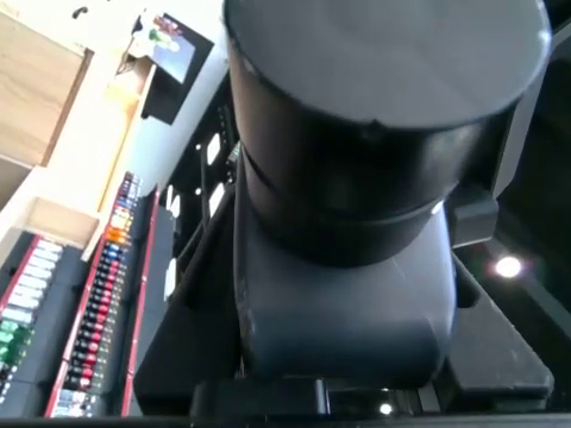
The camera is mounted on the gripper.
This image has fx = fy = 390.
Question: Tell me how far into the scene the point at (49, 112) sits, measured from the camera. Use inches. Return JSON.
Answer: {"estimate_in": 33.7}

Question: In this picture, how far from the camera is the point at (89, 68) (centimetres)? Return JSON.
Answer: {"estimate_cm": 79.7}

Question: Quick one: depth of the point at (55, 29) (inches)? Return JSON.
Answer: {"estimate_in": 30.8}

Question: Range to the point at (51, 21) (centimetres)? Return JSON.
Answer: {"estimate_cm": 77.9}

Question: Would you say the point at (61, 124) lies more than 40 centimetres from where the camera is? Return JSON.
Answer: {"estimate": true}

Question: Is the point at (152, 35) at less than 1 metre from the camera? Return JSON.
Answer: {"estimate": false}

